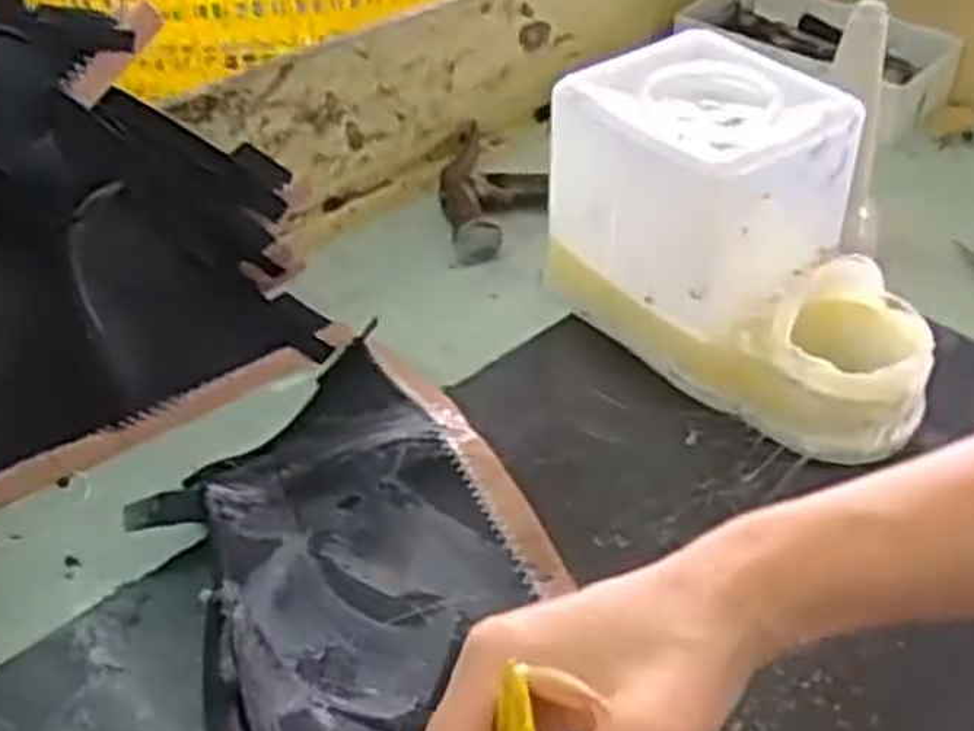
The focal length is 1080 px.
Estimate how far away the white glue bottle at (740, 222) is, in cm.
52.2
